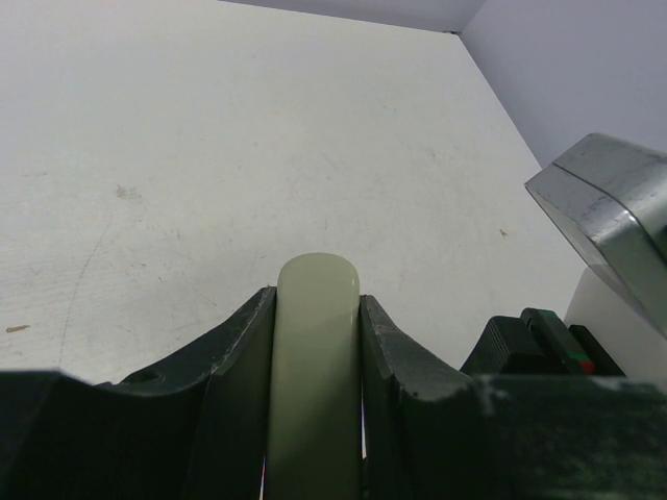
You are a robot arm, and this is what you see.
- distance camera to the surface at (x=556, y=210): 4.1 inches
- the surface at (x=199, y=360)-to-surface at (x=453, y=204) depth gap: 17.4 inches
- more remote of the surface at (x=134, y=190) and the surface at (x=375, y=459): the surface at (x=134, y=190)
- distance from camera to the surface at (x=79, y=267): 11.9 inches
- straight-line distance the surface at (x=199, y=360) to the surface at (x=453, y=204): 19.2 inches
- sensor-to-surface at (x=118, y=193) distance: 13.4 inches
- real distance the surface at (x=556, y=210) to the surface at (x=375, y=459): 3.0 inches
